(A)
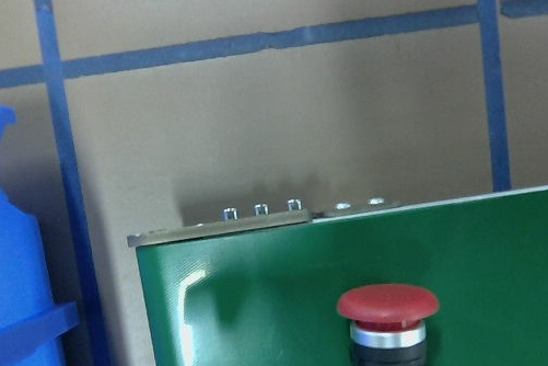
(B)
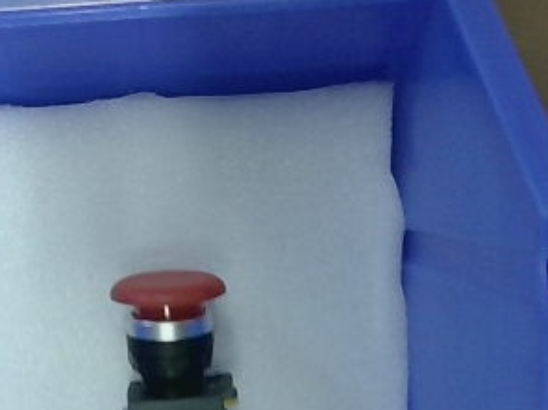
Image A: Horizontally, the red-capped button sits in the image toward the right.
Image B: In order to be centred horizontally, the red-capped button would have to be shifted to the right.
